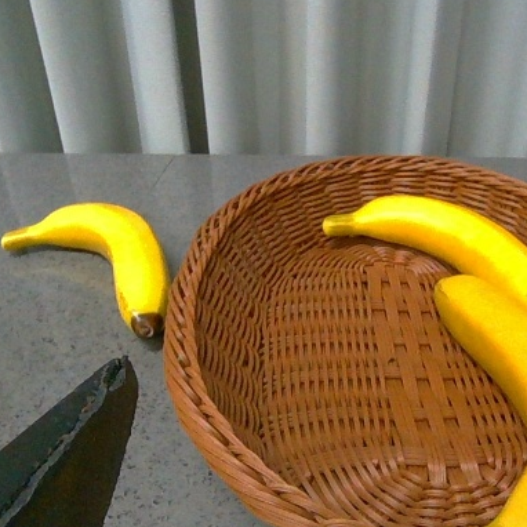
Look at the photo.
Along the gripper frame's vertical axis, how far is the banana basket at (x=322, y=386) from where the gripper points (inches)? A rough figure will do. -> 6 in down
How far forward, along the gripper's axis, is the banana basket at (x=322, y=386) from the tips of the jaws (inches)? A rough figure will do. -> 6 in
